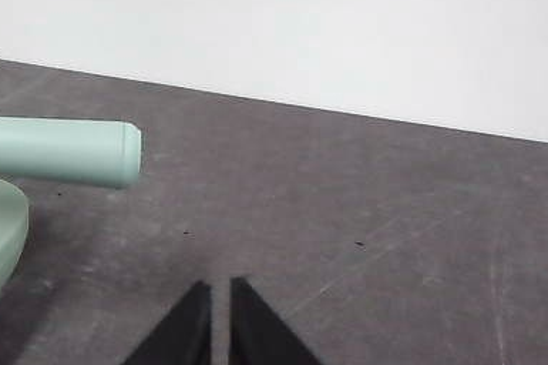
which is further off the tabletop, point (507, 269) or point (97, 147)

It's point (97, 147).

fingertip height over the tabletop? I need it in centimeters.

The tips are 16 centimetres up.

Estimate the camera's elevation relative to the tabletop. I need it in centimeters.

The camera is at 24 centimetres.

